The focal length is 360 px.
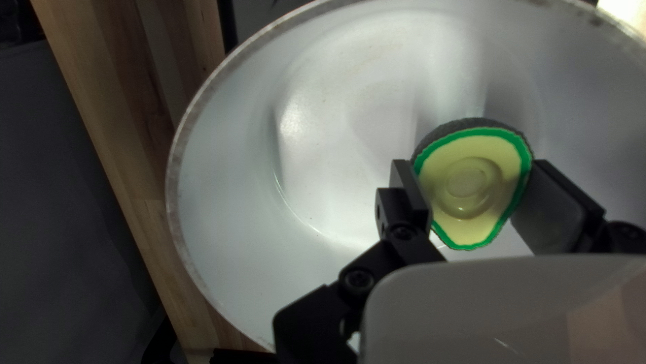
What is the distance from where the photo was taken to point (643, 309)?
0.218 feet

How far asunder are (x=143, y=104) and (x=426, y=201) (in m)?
0.267

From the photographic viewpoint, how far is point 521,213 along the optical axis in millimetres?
150

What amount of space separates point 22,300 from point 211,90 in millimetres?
370

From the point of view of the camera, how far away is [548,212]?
0.131 m

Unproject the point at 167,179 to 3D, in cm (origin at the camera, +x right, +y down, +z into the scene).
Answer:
(-5.7, -0.3, 13.1)

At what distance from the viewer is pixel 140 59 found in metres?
0.279

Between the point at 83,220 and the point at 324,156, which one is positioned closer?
the point at 324,156

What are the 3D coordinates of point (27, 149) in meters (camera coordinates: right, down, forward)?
(-0.283, -0.035, 0.342)

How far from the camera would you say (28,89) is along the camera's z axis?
0.341m

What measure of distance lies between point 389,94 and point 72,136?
1.215 feet

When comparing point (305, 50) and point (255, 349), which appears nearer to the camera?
point (305, 50)

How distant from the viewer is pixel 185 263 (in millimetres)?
154

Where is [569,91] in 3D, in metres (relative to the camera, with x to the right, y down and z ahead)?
(0.098, -0.038, 0.142)

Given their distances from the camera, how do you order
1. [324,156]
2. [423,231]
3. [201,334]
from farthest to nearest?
[201,334], [324,156], [423,231]

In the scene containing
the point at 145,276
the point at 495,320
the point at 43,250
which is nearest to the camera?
the point at 495,320

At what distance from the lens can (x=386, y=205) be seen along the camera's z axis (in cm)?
13.3

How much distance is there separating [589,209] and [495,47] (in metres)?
0.082

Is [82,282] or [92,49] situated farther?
[82,282]

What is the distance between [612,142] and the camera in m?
0.135

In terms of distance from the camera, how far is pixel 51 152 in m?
0.367

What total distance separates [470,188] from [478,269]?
78 mm
